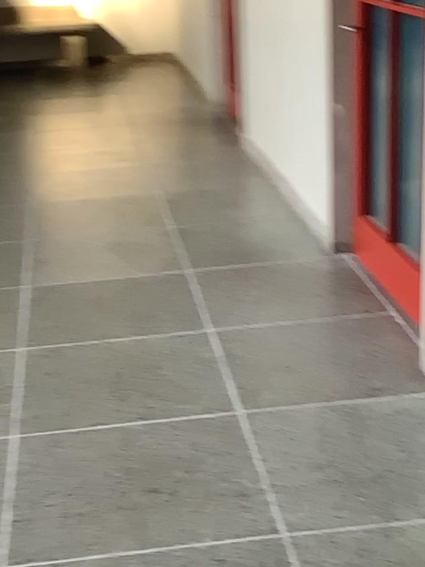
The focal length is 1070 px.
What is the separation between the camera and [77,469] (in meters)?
2.99

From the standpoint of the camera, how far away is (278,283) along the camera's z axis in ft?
14.2

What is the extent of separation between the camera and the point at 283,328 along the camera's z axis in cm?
388

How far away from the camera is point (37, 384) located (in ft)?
11.6

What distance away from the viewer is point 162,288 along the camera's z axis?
4.33 meters

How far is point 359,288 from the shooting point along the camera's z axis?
13.9ft

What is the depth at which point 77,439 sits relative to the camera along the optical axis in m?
3.16

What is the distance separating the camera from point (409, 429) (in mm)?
3130

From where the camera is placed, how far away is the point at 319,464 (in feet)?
9.71
